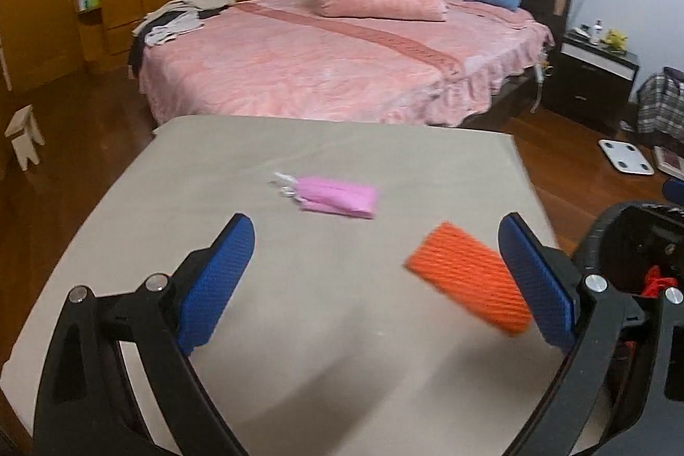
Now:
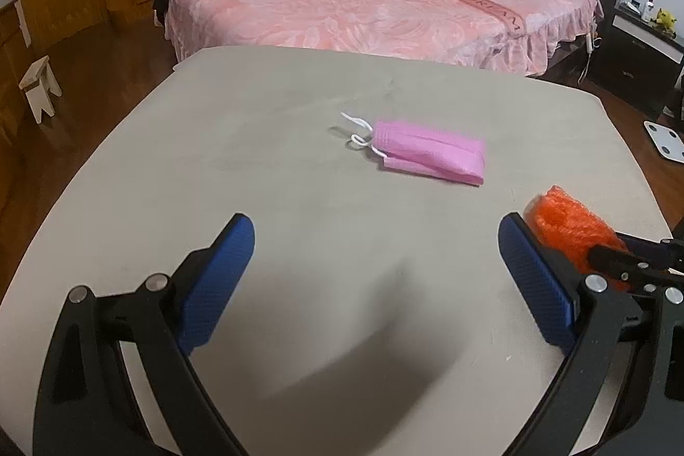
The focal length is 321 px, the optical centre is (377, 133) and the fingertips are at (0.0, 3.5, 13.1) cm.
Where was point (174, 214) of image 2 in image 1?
[159, 249]
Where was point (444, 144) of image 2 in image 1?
[344, 192]
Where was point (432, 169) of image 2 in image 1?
[337, 209]
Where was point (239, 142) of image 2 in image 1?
[203, 196]
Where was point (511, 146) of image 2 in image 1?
[407, 190]
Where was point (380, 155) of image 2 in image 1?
[302, 201]
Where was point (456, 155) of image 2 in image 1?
[353, 199]
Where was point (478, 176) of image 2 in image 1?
[369, 212]
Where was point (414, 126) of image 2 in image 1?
[327, 179]
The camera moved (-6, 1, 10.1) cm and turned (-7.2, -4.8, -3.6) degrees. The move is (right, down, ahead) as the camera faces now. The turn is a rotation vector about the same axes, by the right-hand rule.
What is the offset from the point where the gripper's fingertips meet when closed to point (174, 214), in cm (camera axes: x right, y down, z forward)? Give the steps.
Same point in image 1: (159, 249)
Lens distortion: too large to triangulate
Depth ~ 19.8 cm
Right of the camera ~ -15.1 cm
Down from the camera ~ 6.1 cm
Offset = (right, down, depth) - fingertips = (-15.1, 6.1, 19.8) - (0.0, 3.5, 13.1) = (-15.1, 2.6, 6.7) cm
Would the fingertips close on that exact spot? no
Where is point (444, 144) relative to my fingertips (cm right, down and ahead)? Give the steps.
Same point in image 1: (344, 192)
Lens distortion: small
With the camera's turn undone = (344, 192) rotated by (7.2, 4.8, 3.6) degrees = (369, 150)
Shift in x = 369 - 444 = -75 px
Pixels from centre = 369 - 377 = -8 px
Depth = (focal length * move right - pixels from centre * move ahead) / shift = (321 * (-6) - (-8) * 10.1) / (-75) = (-1926 - (-80.8)) / (-75) = -1845.2 / (-75) = 24.6 cm
Right of the camera ~ 5.3 cm
Down from the camera ~ 0.9 cm
Offset = (right, down, depth) - fingertips = (5.3, 0.9, 24.6) - (0.0, 3.5, 13.1) = (5.3, -2.6, 11.5) cm
Would the fingertips close on that exact spot? no
